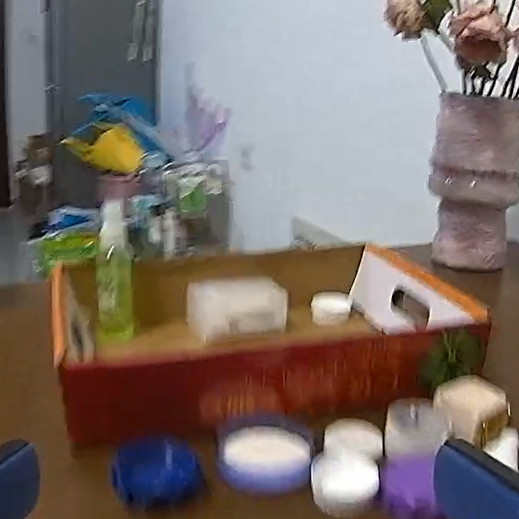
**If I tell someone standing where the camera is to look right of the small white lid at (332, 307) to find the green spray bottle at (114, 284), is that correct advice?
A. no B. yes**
A.

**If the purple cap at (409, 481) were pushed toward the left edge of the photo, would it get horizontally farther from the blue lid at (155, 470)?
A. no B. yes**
A.

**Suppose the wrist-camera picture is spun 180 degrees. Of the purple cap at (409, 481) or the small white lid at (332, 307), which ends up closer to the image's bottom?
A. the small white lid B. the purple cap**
A.

